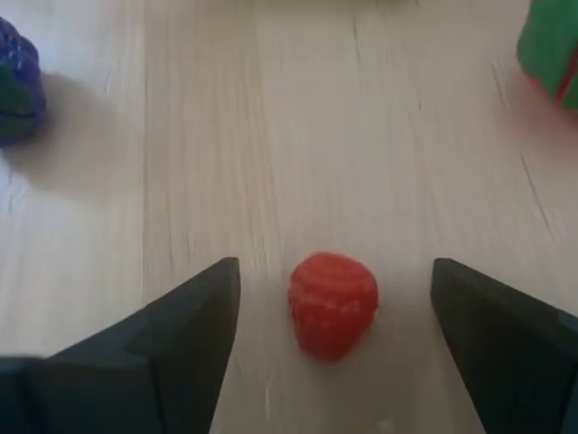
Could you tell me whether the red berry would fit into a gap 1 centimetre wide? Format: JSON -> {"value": false}
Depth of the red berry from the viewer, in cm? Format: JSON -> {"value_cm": 9.6}
